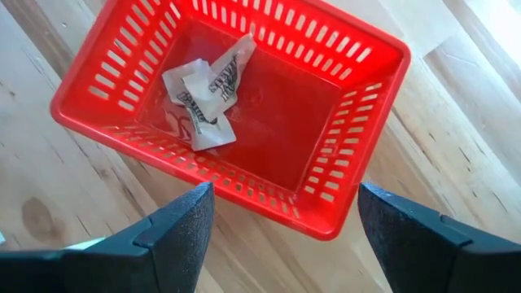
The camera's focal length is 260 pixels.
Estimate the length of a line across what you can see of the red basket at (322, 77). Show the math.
Actual span ≈ 15.3 cm
Edges: (96, 21), (374, 144)
Span in the image = √((374 - 96)² + (144 - 21)²) = 304 px
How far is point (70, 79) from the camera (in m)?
0.127
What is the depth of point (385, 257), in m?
0.086
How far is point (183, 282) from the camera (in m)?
0.076
